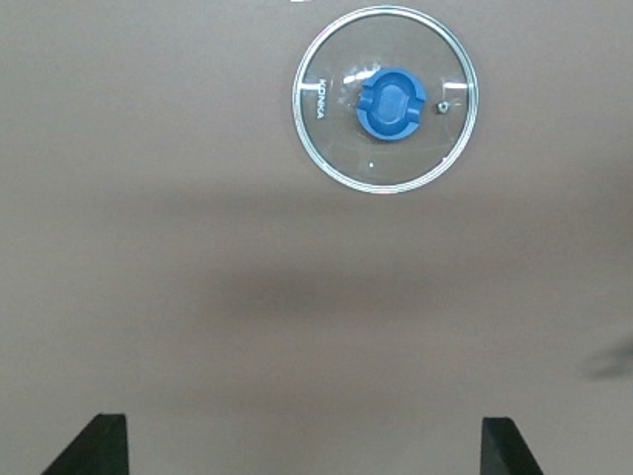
Operator: How far in front of the tool tip does the blue knob @ (393, 95) sit along the tool axis, ignoring sideways offset? Reply in plain English.
Robot: To be level with the blue knob @ (393, 95), the gripper must still advance 14.2 in.
Operator: In the wrist view, how should the gripper be shifted to sit in line with the blue knob @ (393, 95)? Reply in plain English.
Robot: Depth aside, aligning with the blue knob @ (393, 95) needs a move of 2.0 in right and 4.8 in up.
